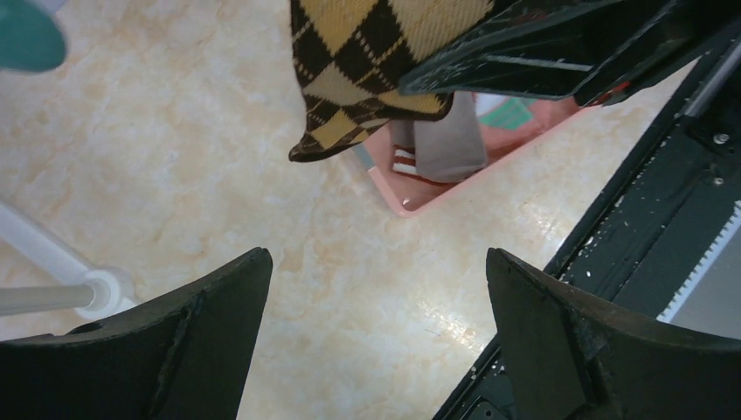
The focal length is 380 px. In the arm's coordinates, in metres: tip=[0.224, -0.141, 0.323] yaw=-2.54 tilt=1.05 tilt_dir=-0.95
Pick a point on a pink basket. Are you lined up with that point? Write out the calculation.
Pink basket: pixel (410, 194)
Spot straight below the gripper: (386, 271)
Offset right in the image ≈ 0.028 m
Offset up in the image ≈ 0.091 m
Image right, in the arm's axes = (cos(yaw), sin(yaw)) = (cos(-2.54), sin(-2.54)) = (-0.824, -0.566)
Image up, in the arm's axes = (-sin(yaw), cos(yaw)) = (0.566, -0.824)
Move = offset right * image right + offset up * image up = 0.028 * (-0.824, -0.566) + 0.091 * (0.566, -0.824) = (0.028, -0.091) m
Goal = tip + move = (0.224, -0.141) + (0.028, -0.091) = (0.252, -0.232) m
Length of the move = sqrt(0.028^2 + (-0.091)^2) = 0.095 m
Lined up (within 0.02 m)? 0.095 >= 0.02, so no
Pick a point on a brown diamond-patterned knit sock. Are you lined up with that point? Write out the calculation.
Brown diamond-patterned knit sock: pixel (363, 39)
Spot straight below the gripper: (386, 271)
Offset right in the image ≈ -0.005 m
Offset up in the image ≈ 0.087 m
Image right, in the arm's axes = (cos(yaw), sin(yaw)) = (cos(-2.54), sin(-2.54)) = (-0.824, -0.566)
Image up, in the arm's axes = (-sin(yaw), cos(yaw)) = (0.566, -0.824)
Move = offset right * image right + offset up * image up = -0.005 * (-0.824, -0.566) + 0.087 * (0.566, -0.824) = (0.053, -0.069) m
Goal = tip + move = (0.224, -0.141) + (0.053, -0.069) = (0.277, -0.210) m
Length of the move = sqrt(0.053^2 + (-0.069)^2) = 0.087 m
Lined up (within 0.02 m)? 0.087 >= 0.02, so no
